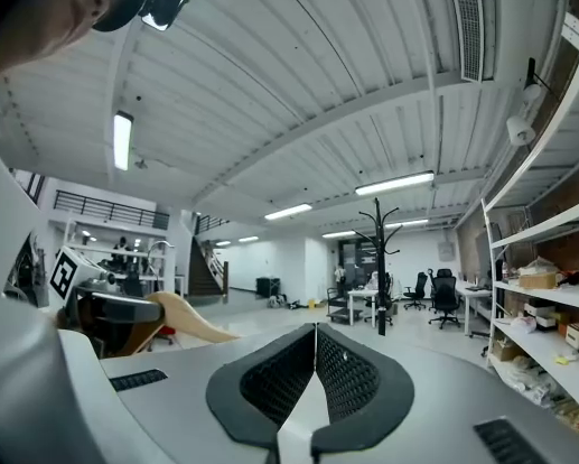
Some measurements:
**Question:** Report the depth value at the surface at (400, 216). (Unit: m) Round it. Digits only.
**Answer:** 4.3

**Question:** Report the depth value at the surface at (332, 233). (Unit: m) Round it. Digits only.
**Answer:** 5.5

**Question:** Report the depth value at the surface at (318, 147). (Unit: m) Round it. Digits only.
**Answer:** 2.2

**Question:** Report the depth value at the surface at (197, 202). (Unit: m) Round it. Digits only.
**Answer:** 3.7

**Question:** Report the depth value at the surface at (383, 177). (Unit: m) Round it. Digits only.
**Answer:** 2.7

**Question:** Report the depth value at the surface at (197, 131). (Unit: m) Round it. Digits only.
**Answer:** 2.0

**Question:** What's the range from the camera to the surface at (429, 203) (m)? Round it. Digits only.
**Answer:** 3.3

